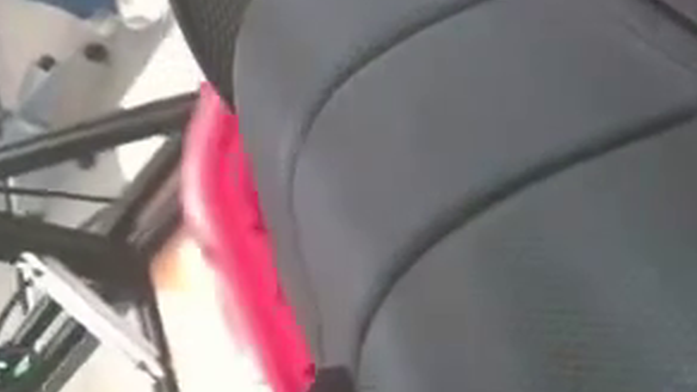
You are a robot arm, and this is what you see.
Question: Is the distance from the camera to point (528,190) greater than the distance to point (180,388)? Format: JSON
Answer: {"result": false}

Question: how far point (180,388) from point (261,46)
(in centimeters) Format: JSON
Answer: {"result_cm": 54.2}

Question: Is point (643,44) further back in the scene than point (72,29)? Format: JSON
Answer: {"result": false}

